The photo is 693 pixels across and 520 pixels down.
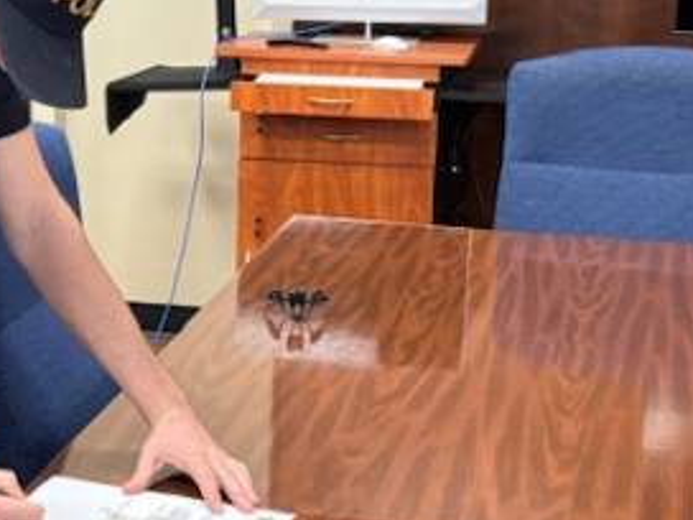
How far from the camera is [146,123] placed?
14.6 ft

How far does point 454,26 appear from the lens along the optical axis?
4.07 meters

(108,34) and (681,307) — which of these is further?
(108,34)

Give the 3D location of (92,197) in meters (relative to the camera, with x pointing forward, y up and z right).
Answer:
(4.52, 0.18, -0.73)

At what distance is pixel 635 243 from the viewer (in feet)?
8.28

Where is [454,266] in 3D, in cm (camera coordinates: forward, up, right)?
(233, -1, 16)

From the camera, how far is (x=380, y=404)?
5.62 ft

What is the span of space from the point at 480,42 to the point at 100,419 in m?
2.76

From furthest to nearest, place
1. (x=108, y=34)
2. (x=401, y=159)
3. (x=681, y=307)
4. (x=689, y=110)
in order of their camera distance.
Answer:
(x=108, y=34)
(x=401, y=159)
(x=689, y=110)
(x=681, y=307)

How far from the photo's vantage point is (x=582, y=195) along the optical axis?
105 inches

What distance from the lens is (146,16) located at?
4.41m

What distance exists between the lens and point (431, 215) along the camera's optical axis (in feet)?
12.7

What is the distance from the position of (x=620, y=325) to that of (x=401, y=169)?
1.74m

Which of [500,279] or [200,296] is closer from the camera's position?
[500,279]

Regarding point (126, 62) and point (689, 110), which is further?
point (126, 62)

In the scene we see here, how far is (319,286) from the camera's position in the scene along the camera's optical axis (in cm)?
219

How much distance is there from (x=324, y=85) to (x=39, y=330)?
6.35ft

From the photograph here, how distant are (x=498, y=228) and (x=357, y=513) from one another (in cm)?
131

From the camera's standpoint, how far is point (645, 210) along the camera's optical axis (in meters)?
2.66

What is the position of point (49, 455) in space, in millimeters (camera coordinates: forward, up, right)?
(1772, -222, -337)

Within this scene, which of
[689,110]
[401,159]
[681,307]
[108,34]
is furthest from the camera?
[108,34]

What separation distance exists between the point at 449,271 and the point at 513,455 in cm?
74

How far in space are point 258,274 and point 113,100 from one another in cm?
177
